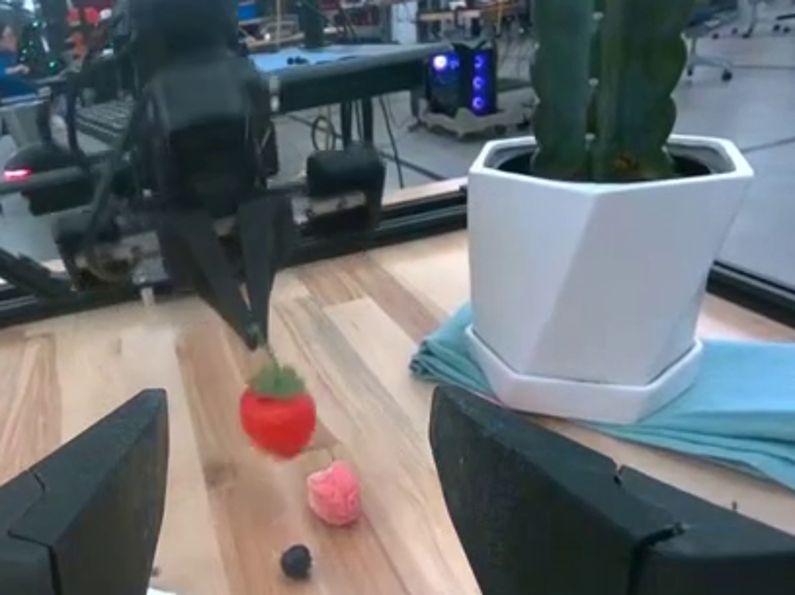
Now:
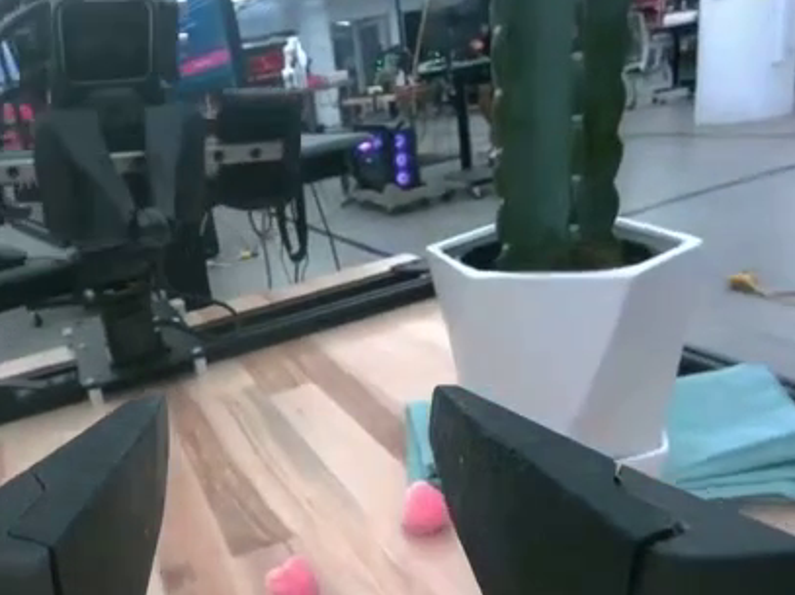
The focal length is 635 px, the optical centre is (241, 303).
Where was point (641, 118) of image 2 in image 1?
[757, 47]
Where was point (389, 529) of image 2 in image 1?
hidden
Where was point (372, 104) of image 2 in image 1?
[452, 20]
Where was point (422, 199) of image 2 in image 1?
[498, 127]
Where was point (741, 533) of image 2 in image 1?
on the gripper
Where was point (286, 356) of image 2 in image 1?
[343, 269]
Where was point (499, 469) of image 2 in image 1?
on the gripper
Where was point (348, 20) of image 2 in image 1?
out of view
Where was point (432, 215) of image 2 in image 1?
hidden
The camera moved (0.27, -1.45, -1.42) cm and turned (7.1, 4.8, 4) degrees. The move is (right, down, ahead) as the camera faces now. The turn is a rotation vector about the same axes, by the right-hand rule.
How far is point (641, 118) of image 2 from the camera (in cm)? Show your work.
Same point in image 1: (757, 47)
Lens distortion: small
Corrected for the turn = (757, 47) rotated by (-7.1, -4.8, -4) degrees = (641, 117)
Disparity in y = 117 − 118 = -1 px, too small to triangulate
Depth by eye ≈ 604.3 cm
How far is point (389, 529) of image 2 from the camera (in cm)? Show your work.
Same point in image 1: hidden, so can't triangulate
Depth by eye ≈ 37.8 cm
